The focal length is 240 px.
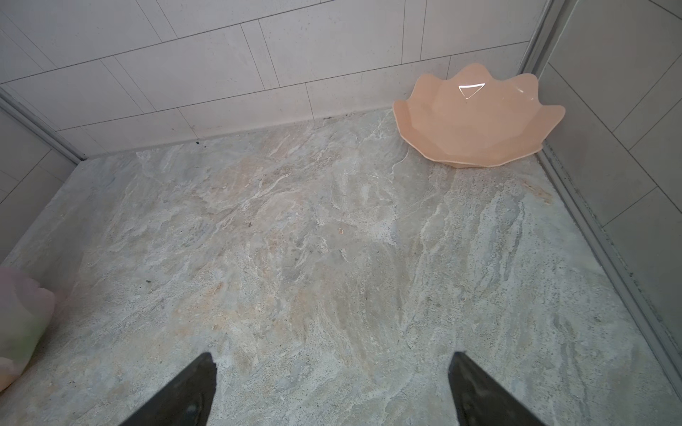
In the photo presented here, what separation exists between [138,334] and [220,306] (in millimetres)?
139

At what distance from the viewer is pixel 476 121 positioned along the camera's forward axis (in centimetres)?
46.7

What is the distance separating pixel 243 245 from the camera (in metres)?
0.431

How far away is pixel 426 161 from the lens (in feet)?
1.485

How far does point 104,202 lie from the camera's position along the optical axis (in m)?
0.575

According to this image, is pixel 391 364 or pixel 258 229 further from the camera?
pixel 258 229

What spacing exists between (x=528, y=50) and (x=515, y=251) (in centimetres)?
40.4

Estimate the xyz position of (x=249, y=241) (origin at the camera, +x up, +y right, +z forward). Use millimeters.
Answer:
(-21, -144, 433)

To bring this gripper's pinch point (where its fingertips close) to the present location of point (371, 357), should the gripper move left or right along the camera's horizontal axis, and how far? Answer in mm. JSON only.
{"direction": "right", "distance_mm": 55}

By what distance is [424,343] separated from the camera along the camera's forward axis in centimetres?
30.2

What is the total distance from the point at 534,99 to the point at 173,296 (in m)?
0.686

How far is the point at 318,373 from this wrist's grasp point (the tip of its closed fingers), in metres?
0.246

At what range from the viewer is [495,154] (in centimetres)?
41.2

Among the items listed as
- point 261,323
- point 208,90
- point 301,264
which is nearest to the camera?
point 261,323

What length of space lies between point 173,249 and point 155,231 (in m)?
0.075

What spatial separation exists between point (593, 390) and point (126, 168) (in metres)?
0.950

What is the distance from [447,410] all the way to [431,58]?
22.59 inches

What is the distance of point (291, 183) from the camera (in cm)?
48.7

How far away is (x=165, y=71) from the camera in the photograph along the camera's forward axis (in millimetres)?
534

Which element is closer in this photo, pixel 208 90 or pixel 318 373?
pixel 318 373

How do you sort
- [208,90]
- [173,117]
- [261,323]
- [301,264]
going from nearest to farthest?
[261,323] → [301,264] → [208,90] → [173,117]

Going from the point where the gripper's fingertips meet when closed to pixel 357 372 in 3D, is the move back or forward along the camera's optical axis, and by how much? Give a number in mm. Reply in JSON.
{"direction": "forward", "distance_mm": 206}

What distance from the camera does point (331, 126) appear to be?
55.7cm

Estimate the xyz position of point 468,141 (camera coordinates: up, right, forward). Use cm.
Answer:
(15.5, 26.2, 44.8)

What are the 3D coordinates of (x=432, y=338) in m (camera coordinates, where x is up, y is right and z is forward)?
(-0.130, 0.131, 0.303)

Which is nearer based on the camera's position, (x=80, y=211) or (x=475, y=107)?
(x=475, y=107)

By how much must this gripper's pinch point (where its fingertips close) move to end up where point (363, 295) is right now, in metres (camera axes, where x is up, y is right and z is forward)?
(-0.039, 0.051, 0.252)
